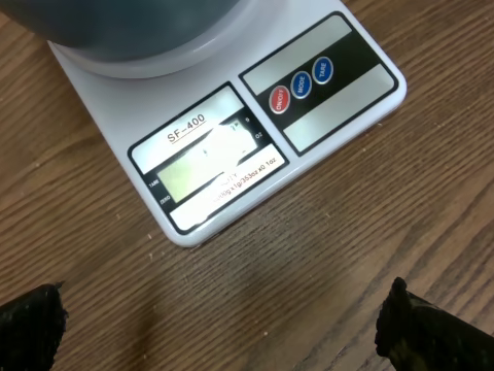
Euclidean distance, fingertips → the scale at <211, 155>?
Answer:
Approximately 9.5 centimeters.
